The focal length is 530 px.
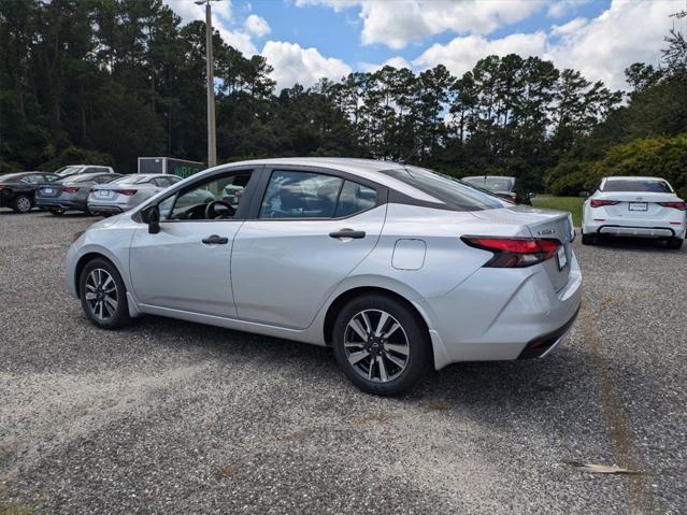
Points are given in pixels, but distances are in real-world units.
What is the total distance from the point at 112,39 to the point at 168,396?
64.5 meters

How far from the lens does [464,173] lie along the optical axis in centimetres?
7694

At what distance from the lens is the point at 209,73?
62.0 ft

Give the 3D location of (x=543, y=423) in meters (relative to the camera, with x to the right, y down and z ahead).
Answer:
(1.20, 1.00, 3.18)

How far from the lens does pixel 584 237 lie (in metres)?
11.0

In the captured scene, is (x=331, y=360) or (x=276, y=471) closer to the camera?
(x=276, y=471)

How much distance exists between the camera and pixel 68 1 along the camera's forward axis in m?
47.4

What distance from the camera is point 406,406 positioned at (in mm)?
3373

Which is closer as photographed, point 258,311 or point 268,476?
point 268,476

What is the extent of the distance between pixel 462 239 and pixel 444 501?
1446 millimetres

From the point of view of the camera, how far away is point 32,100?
4700cm

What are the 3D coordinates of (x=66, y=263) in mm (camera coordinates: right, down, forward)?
(-2672, 62, 5098)

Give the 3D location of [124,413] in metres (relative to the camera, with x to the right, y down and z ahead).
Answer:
(-1.35, 0.96, 3.26)

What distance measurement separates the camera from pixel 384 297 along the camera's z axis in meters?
3.37

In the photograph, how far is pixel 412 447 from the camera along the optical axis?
2895mm

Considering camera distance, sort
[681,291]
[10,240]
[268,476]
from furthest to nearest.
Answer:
[10,240] → [681,291] → [268,476]

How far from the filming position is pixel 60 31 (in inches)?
1898

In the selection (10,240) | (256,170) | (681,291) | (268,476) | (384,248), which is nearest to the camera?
(268,476)

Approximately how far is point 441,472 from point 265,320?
5.73 feet

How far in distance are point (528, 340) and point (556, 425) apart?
56cm

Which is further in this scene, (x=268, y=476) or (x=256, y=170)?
(x=256, y=170)

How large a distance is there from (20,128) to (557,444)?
48.9 meters

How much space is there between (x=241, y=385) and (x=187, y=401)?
0.40m
